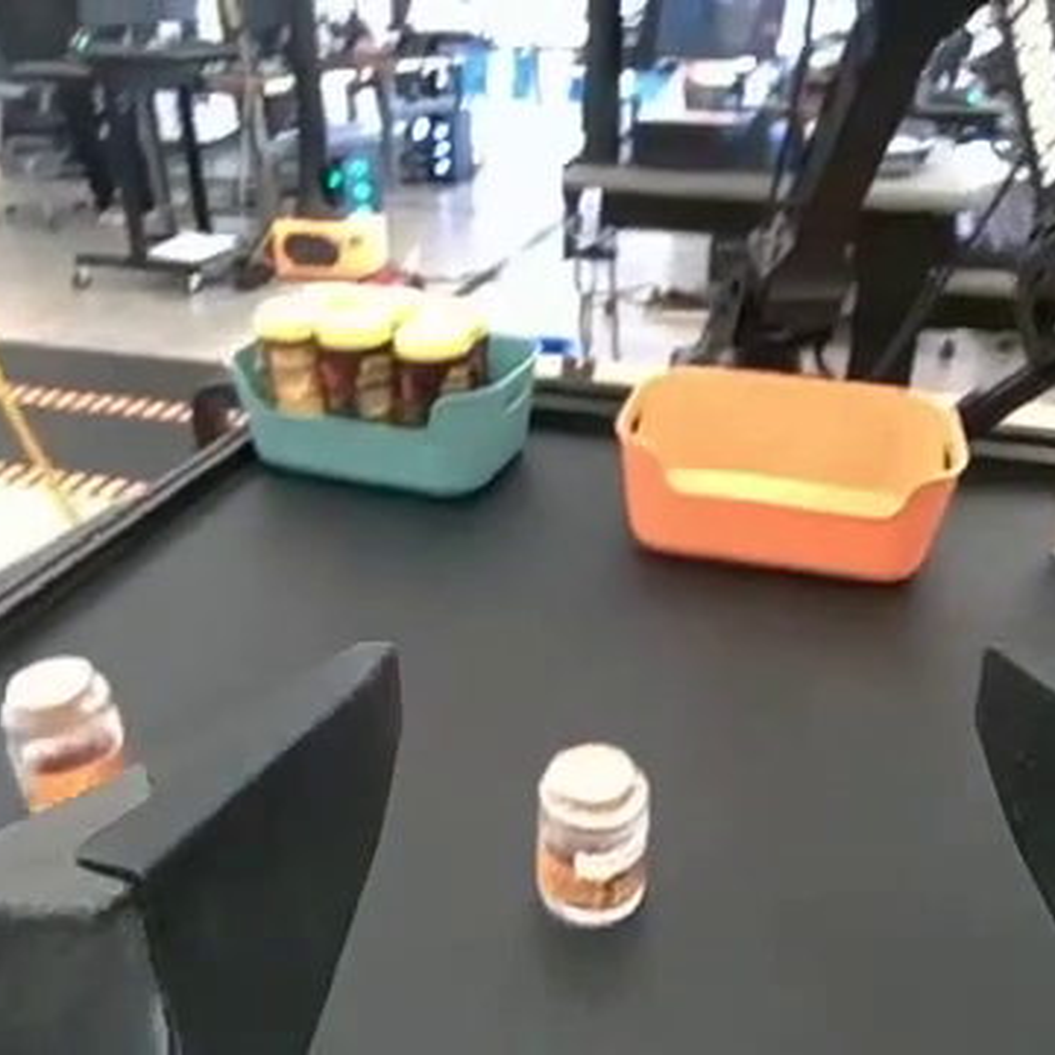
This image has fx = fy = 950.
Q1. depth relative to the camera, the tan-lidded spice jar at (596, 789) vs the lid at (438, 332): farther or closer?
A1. Closer.

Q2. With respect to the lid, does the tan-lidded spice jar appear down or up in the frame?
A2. Down.

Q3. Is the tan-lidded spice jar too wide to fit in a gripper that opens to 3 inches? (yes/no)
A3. No.

